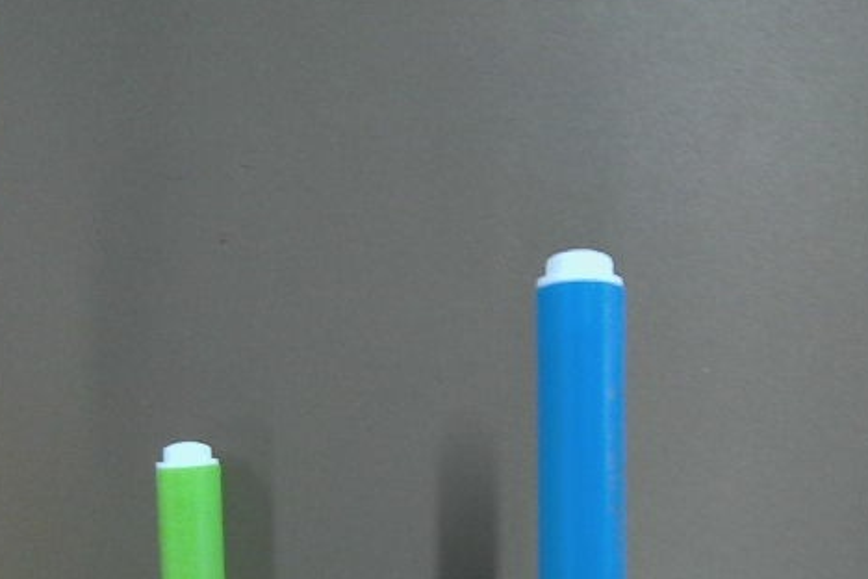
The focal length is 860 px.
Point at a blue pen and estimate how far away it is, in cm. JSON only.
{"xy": [579, 290], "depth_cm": 15.0}
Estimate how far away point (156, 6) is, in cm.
23.3
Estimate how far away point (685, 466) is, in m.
0.227
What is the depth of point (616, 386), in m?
0.151
